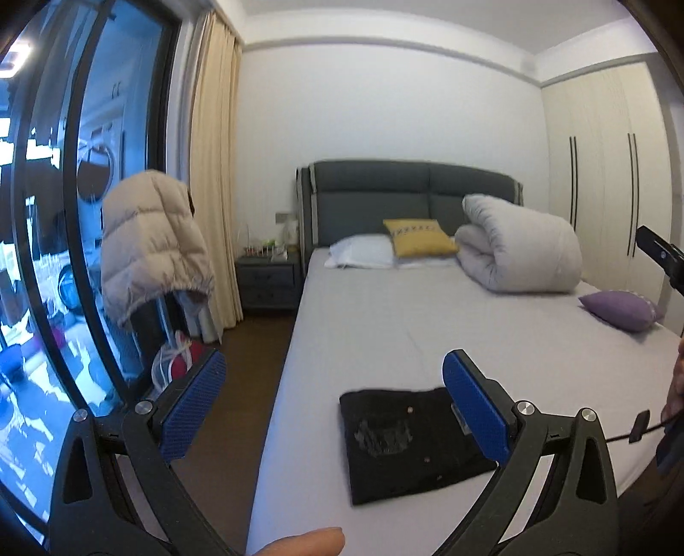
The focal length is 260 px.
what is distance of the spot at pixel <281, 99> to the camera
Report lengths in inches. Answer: It's about 68.8 inches away.
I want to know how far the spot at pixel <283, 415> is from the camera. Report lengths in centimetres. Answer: That's 44.3 centimetres.
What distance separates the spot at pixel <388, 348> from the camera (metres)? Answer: Roughly 0.672 metres.
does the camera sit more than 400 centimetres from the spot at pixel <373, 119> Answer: Nope.
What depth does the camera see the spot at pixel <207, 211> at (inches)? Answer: About 60.1 inches.
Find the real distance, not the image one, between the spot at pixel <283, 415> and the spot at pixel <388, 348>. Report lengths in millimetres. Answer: Roughly 336 millimetres in a straight line.
